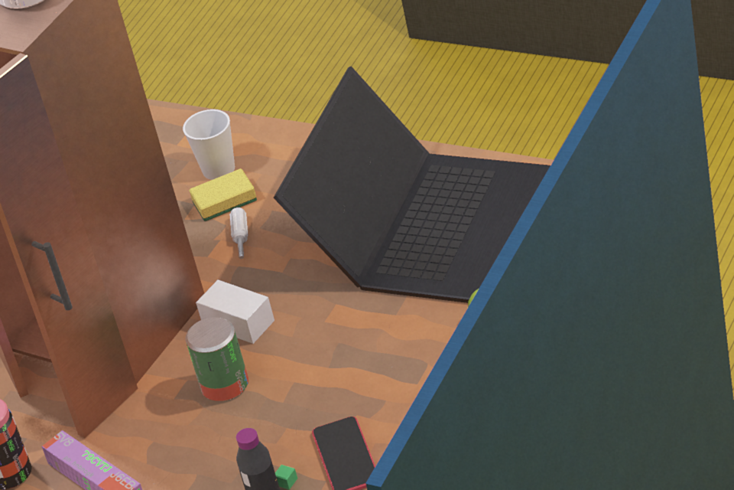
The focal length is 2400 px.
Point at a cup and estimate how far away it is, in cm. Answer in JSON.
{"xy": [211, 142], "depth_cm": 392.6}
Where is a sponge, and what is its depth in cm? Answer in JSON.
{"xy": [222, 194], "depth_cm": 390.9}
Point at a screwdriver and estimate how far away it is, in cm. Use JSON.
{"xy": [238, 229], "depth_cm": 384.2}
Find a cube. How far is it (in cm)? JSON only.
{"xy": [286, 476], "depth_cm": 340.8}
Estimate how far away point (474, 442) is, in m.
3.049
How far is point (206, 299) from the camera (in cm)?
368.6
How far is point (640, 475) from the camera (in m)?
3.686
